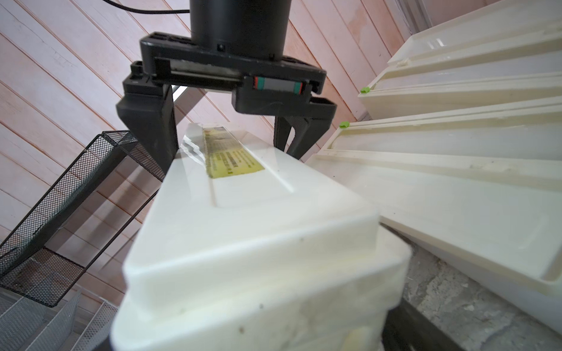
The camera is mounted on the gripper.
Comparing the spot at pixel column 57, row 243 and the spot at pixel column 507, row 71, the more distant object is the spot at pixel column 57, row 243.
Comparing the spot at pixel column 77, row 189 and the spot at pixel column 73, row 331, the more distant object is the spot at pixel column 73, row 331.
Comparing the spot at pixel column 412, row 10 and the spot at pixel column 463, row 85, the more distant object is the spot at pixel column 412, row 10.
